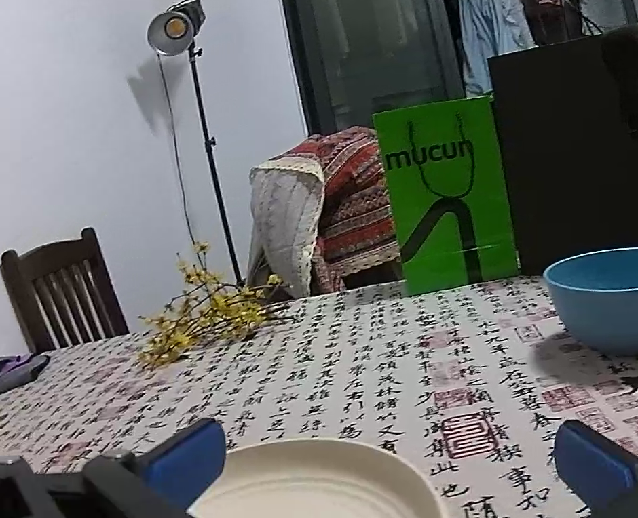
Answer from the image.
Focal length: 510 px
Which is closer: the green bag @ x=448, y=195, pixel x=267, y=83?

green bag @ x=448, y=195

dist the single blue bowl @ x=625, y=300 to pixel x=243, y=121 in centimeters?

190.9

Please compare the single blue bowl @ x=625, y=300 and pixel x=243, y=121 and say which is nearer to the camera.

single blue bowl @ x=625, y=300

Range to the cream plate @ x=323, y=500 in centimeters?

26.0

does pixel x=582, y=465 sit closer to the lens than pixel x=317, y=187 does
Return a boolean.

true

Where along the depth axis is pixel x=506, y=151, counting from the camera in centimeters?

67.6

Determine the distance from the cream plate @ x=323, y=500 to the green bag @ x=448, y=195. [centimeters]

53.0

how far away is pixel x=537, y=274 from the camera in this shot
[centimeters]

68.5

